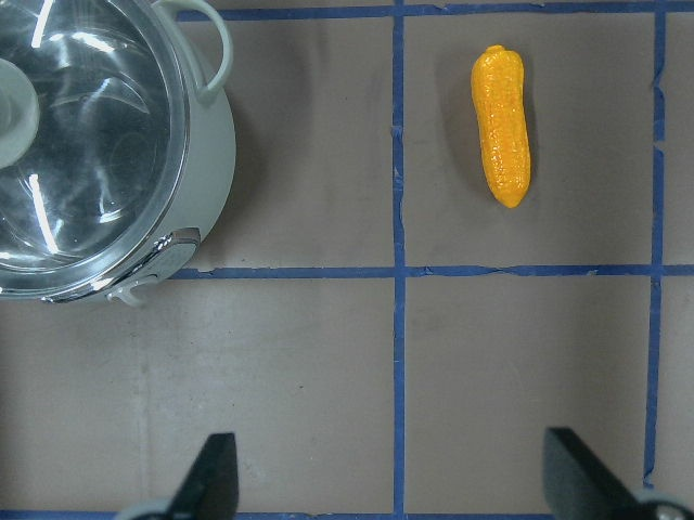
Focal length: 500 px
where's the lid near (73, 69) from the tool tip, lateral vertical and depth
Answer:
Left by 21.0 cm, up by 17.6 cm, forward by 21.4 cm
